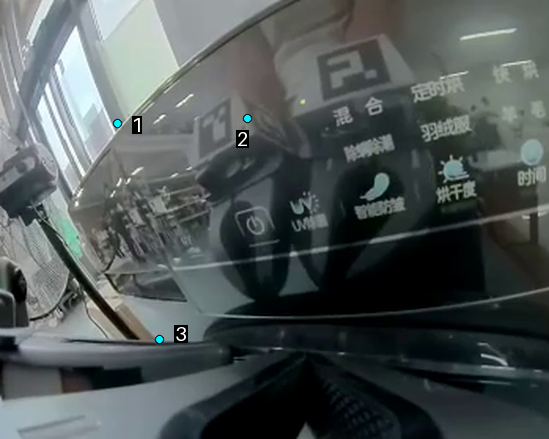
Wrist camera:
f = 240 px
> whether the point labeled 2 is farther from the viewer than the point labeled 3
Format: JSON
{"answer": false}
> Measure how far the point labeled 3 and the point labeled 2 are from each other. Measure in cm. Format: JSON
{"answer_cm": 33.7}
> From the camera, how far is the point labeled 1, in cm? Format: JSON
{"answer_cm": 158.6}
